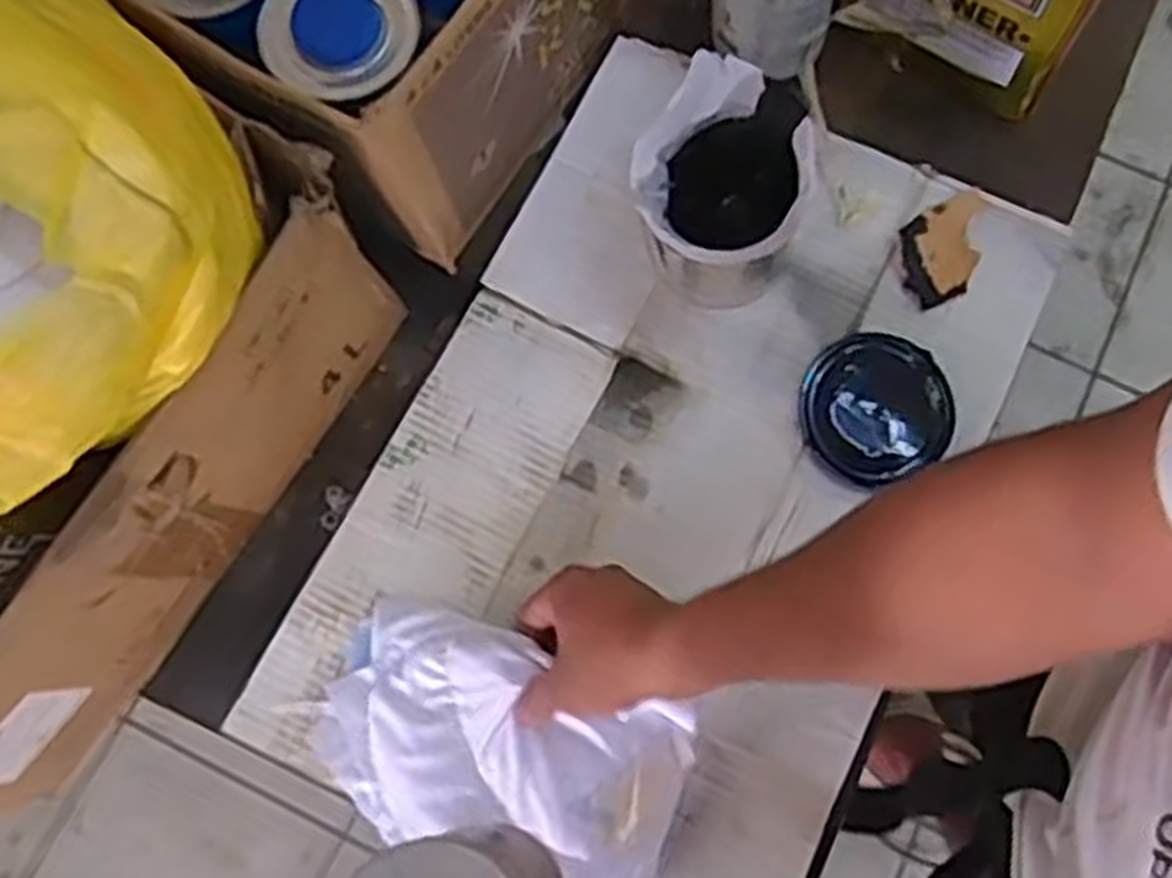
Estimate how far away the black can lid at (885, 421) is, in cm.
74.8
